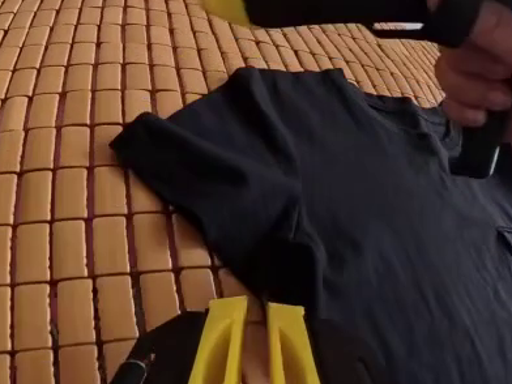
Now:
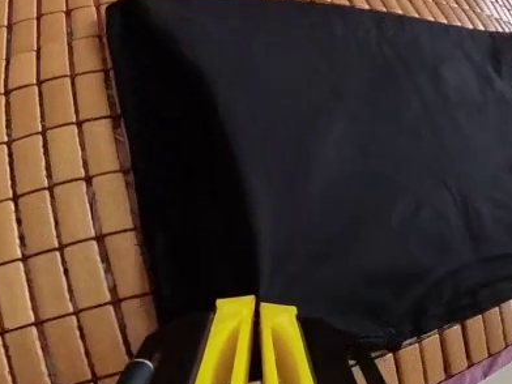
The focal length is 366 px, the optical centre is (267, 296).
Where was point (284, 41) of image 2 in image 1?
[439, 328]
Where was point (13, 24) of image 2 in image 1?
[139, 275]
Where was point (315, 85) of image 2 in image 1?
[467, 382]
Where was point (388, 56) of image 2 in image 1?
[509, 324]
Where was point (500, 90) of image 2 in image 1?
out of view
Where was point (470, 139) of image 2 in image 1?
out of view
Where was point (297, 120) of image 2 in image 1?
out of view
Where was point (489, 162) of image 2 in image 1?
out of view
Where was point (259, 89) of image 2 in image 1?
out of view
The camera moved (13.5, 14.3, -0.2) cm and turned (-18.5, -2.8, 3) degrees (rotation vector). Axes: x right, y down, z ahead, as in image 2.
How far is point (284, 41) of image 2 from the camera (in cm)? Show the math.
Match in image 1: (439, 328)
Lens distortion: too large to triangulate
Depth ≈ 26.1 cm
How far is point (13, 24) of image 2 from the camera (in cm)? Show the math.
Match in image 1: (139, 275)
Lens distortion: too large to triangulate
Depth ≈ 20.2 cm
